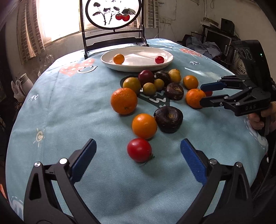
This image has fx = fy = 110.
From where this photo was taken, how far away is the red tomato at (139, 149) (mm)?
116 mm
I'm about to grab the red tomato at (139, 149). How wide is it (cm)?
2.9 cm
